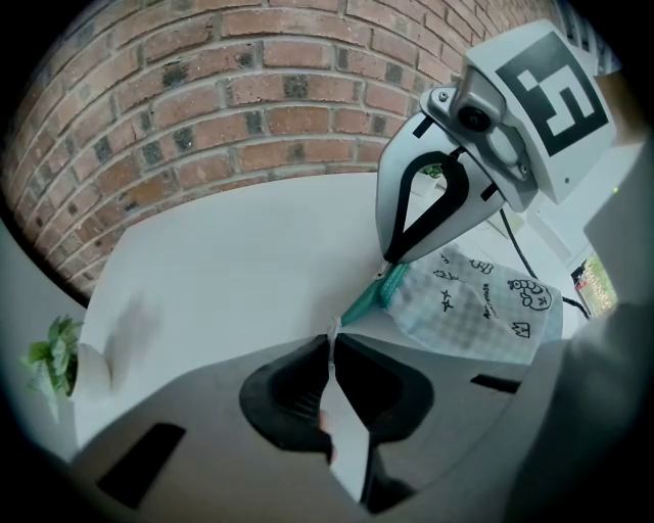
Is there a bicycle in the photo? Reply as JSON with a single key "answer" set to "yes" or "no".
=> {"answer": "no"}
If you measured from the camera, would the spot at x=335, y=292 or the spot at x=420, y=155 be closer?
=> the spot at x=420, y=155
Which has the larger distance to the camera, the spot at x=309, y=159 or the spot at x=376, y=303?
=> the spot at x=309, y=159
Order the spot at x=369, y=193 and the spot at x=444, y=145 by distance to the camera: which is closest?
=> the spot at x=444, y=145
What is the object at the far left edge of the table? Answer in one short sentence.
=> It is a leafy green plant in a pot.
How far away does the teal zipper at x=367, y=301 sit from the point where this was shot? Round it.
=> 12 centimetres
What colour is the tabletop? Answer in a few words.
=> White
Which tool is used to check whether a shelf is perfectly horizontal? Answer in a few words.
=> A spirit level
